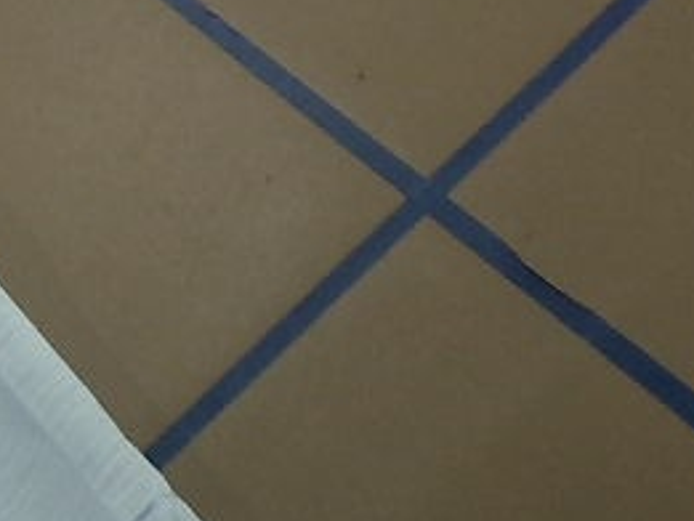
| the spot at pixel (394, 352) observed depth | 17.2 inches |
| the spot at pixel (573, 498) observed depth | 15.8 inches |
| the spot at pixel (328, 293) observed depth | 17.7 inches |
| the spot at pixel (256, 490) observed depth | 16.6 inches |
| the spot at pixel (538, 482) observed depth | 16.0 inches |
